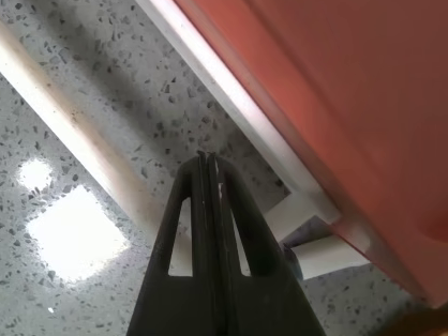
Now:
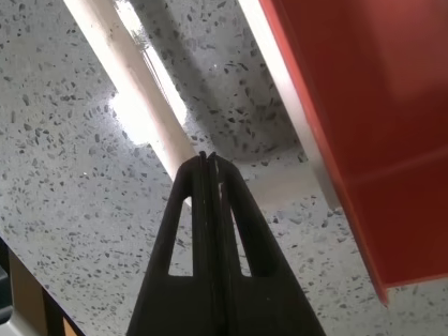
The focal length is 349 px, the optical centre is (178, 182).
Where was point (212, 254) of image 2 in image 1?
on the gripper
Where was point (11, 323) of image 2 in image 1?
out of view
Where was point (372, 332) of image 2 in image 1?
out of view
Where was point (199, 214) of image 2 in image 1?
on the gripper
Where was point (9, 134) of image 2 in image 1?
out of view
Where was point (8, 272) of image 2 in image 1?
out of view
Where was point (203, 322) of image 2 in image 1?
on the gripper
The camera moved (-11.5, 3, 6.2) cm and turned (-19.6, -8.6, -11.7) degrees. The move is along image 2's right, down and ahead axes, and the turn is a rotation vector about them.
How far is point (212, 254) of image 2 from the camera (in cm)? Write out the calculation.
In image 1: it moves with the camera, so can't triangulate
Estimated depth: about 8.7 cm
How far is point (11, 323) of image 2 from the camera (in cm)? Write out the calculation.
In image 1: out of view, so can't triangulate
Estimated depth: about 29.9 cm
